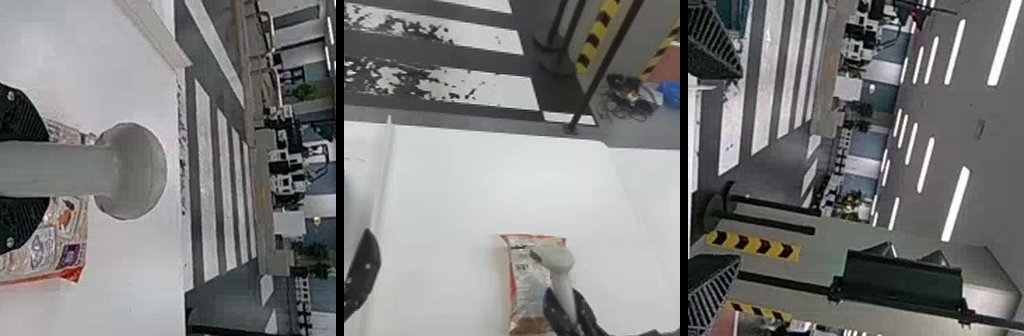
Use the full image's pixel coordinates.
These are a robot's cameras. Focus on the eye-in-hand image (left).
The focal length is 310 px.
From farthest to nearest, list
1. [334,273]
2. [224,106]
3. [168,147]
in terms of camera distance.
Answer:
[334,273], [224,106], [168,147]

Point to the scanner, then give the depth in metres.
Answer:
[17,168], 0.185 metres

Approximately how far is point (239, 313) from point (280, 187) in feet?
17.04

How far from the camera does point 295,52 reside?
14167 millimetres

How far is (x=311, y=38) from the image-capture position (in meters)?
13.69

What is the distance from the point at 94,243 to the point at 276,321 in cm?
872.9

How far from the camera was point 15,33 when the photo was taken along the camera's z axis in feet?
1.05

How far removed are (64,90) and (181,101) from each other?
271.3 cm

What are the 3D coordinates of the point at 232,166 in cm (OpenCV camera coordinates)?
(101.7, -3.4, 493.1)

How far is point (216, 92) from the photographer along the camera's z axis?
4455 mm

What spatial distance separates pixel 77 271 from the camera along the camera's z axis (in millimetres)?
323

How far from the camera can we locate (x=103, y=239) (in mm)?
415

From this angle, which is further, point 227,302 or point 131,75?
point 227,302

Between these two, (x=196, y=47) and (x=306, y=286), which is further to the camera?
(x=306, y=286)

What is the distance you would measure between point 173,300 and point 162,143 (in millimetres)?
316

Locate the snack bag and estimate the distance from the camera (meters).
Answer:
(43,248), 0.256 meters

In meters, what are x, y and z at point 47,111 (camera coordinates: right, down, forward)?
(-0.144, -0.067, 0.349)

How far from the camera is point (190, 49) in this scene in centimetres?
356.0

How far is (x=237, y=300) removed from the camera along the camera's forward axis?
4279mm
